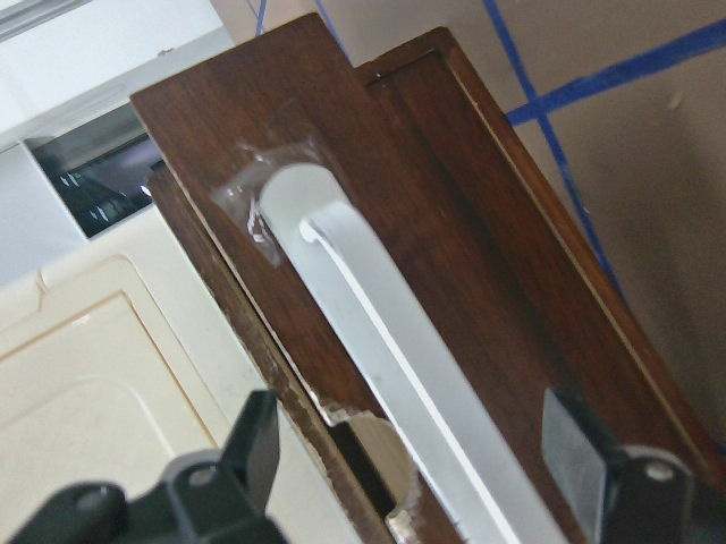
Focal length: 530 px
| pixel [202, 419] camera range | 11.3 in. |
| pixel [538, 513] depth | 6.8 in. |
| pixel [36, 317] range from camera | 11.0 in. |
| lens-to-pixel [559, 430] distance | 5.2 in. |
| pixel [180, 223] distance from lens | 11.6 in. |
| pixel [255, 266] camera depth | 7.9 in. |
